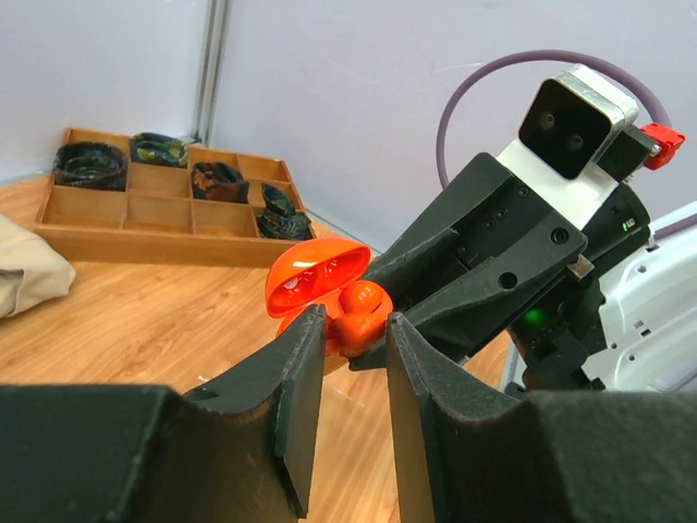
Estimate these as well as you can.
Input: how much left or right till im lined up with the orange charging case at (320, 269)
Output: Roughly 1.2 cm to the left for the orange charging case at (320, 269).
Input: Along the line the hand is pointing, how far ahead of the fingertips does the orange charging case at (320, 269) lie?
Output: 1.8 cm from the fingertips.
